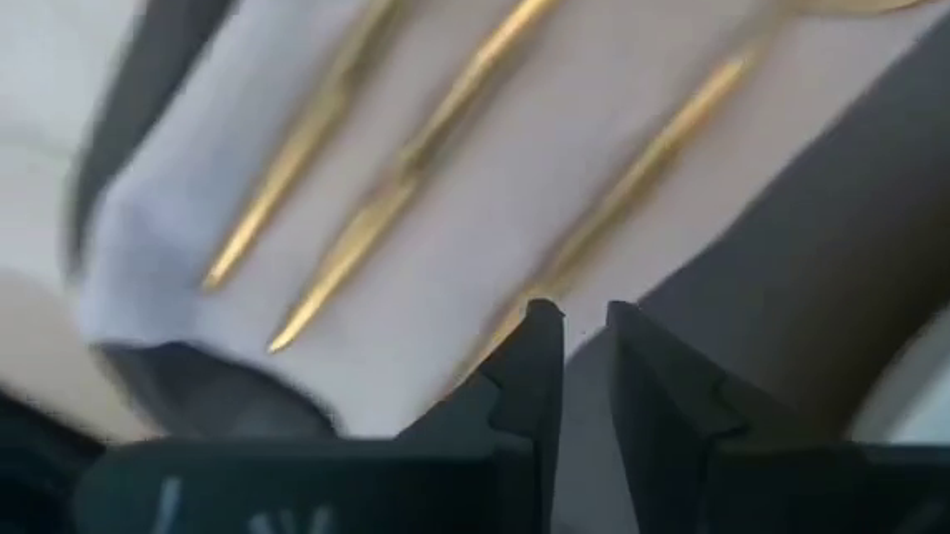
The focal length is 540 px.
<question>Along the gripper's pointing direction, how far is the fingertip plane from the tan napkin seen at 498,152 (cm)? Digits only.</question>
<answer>2.9</answer>
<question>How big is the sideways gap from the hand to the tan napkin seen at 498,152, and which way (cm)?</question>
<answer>left 1.9</answer>
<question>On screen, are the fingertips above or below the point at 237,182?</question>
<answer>below</answer>
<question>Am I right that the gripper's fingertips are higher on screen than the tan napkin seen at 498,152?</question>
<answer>no</answer>
